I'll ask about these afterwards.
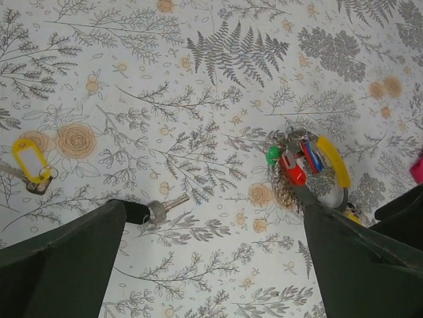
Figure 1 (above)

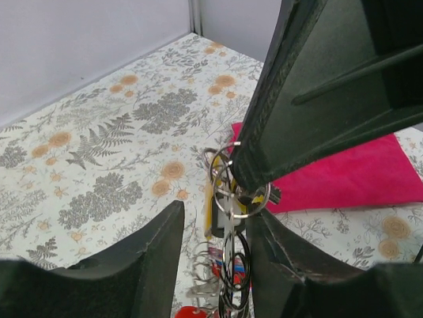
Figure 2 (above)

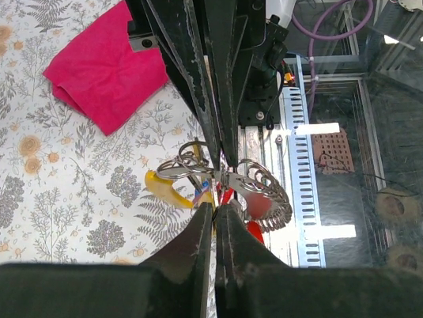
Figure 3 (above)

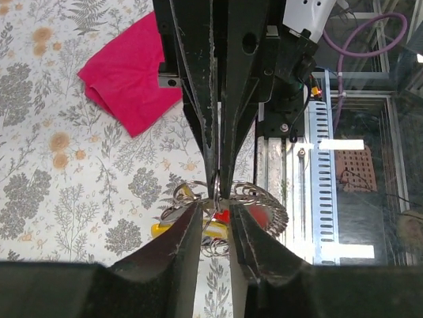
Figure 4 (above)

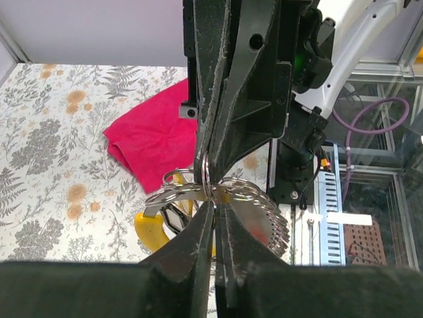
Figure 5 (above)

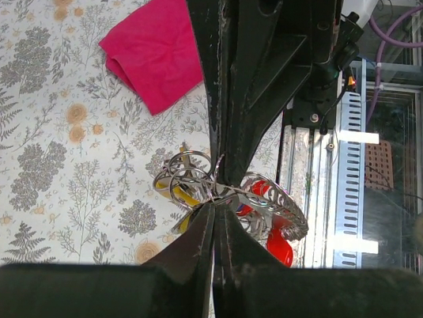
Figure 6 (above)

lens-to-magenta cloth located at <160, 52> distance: 0.558 metres
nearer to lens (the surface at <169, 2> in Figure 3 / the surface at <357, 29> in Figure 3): the surface at <169, 2> in Figure 3
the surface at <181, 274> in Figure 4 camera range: 0.077 metres
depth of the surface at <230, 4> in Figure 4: 0.145 metres
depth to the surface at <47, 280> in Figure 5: 0.033 metres
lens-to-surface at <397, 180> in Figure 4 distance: 0.487 metres
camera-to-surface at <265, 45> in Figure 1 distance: 0.441 metres
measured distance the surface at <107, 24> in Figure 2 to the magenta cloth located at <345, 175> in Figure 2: 0.599 metres
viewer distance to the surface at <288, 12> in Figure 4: 0.425 metres
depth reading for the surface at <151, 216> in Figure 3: 0.499 metres
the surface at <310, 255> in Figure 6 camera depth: 0.441 metres
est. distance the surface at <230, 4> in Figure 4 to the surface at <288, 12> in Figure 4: 0.323 metres
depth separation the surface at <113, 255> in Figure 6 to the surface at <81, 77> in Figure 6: 0.116 metres
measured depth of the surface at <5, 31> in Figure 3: 0.662 metres
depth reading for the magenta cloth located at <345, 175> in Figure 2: 0.483 metres
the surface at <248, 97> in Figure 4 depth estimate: 0.184 metres
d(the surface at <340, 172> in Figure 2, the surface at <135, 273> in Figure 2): 0.476 metres
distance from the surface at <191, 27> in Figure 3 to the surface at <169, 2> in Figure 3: 0.012 metres
